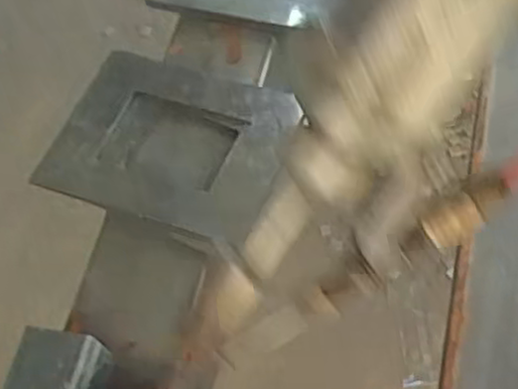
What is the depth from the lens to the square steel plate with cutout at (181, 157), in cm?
49.9
